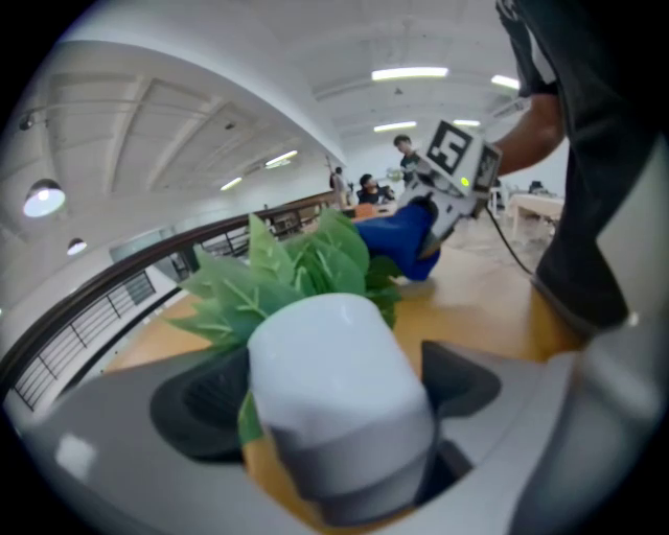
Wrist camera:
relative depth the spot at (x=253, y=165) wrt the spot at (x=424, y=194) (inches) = 183.5
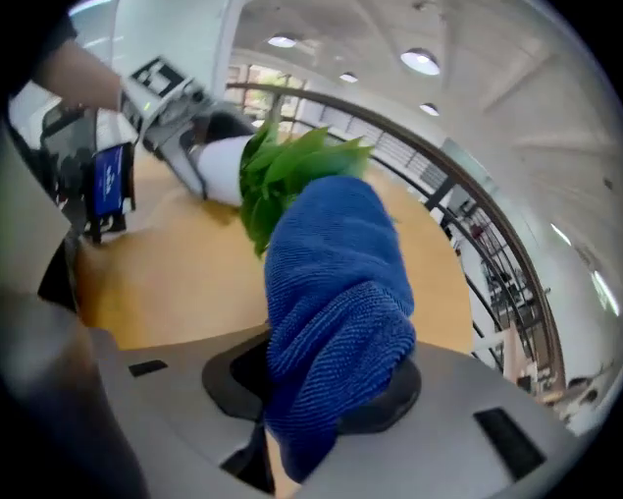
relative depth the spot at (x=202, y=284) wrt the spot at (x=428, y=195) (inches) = -20.9
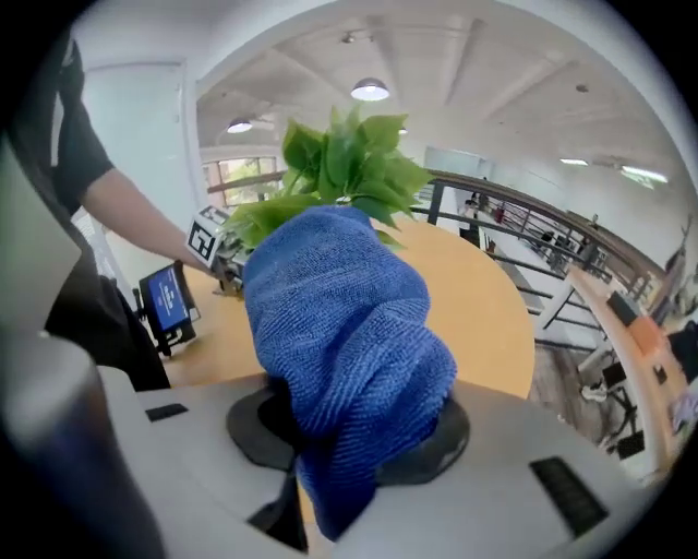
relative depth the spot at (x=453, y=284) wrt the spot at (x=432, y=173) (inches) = -15.7
